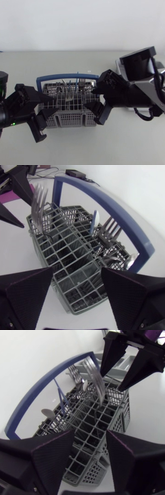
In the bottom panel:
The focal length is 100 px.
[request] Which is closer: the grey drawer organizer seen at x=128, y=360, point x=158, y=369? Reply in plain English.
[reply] point x=158, y=369
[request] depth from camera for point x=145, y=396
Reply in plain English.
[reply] Somewhere near 31.5 centimetres.
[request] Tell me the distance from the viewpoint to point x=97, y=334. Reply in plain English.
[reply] It's about 99.3 centimetres away.
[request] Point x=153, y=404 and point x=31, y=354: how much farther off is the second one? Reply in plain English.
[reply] 29.6 centimetres.
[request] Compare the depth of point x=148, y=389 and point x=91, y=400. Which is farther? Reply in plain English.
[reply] Looks like point x=148, y=389.
